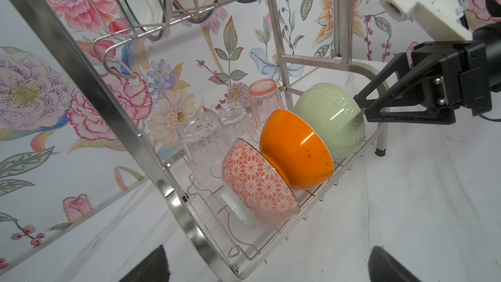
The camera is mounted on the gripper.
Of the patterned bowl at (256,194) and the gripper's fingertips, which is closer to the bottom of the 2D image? The gripper's fingertips
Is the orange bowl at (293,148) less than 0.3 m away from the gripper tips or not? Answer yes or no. Yes
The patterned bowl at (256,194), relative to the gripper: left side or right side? Left
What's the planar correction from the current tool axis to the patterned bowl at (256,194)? 0.010 m to the left and 0.054 m down
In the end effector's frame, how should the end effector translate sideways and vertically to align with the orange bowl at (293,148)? 0.031 m to the right and 0.026 m down
